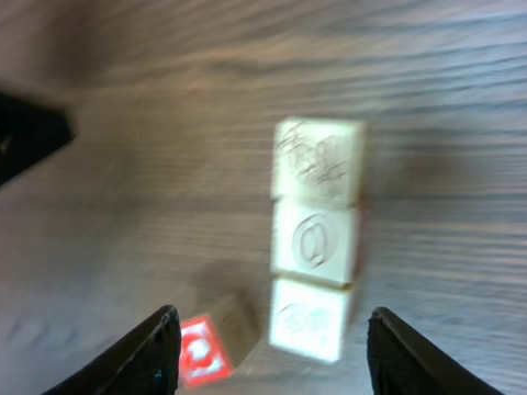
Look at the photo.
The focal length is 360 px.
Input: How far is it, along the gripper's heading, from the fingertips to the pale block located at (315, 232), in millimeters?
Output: It's 45 millimeters.
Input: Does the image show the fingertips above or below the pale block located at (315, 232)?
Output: The fingertips appear below the pale block located at (315, 232) in the image.
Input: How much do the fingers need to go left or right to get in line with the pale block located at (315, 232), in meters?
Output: Just about 0.016 meters right.
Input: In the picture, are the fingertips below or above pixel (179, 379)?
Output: In the picture, the fingertips are above pixel (179, 379).
